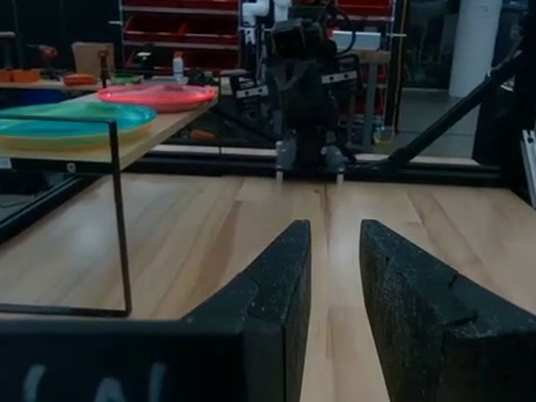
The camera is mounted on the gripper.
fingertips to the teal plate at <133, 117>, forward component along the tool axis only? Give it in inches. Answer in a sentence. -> The axial distance from the jaws to the teal plate at <133, 117> is 13.0 in.
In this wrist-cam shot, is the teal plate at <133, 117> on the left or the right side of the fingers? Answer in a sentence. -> To bring the tool in line with the teal plate at <133, 117>, nudge it left.
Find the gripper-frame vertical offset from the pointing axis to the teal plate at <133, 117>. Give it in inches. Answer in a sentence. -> The up/down move of the end effector in its own frame that lines it up with the teal plate at <133, 117> is 1.7 in down.
